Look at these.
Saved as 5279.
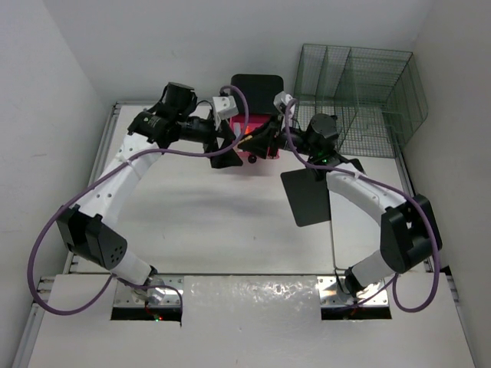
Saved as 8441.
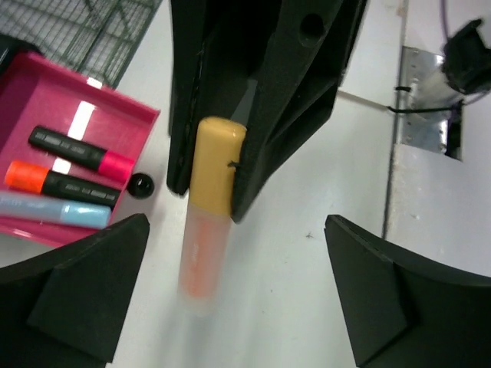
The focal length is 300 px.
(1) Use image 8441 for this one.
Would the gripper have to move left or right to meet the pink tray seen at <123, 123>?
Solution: Left
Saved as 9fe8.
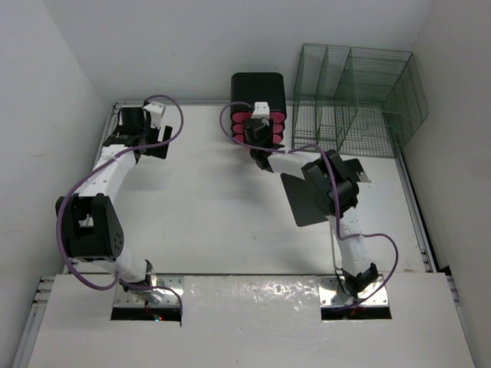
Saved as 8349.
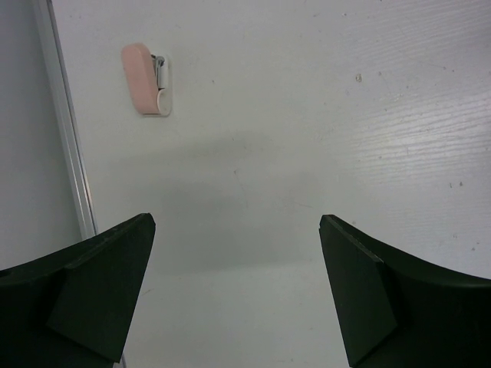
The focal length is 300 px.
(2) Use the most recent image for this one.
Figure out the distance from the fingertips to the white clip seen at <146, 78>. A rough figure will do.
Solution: Approximately 187 millimeters
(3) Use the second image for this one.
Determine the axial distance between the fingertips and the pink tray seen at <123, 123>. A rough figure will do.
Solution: Approximately 193 millimeters
